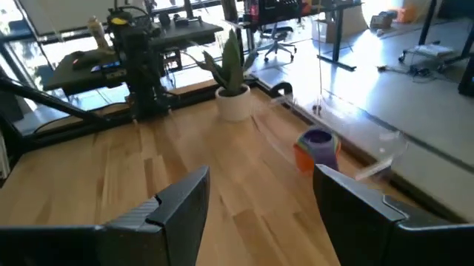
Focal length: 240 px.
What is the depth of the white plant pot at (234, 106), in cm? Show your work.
True size: about 9.2 cm
Edges: (217, 106), (250, 101)
Size in the image = sqrt((250 - 217)^2 + (106 - 101)^2) = 33 px
Distance = focal length * true size / size in the image = 240 * 9.2 / 33 = 66.9 cm
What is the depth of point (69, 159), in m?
0.61
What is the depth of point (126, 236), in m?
0.04
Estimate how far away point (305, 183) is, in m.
0.46
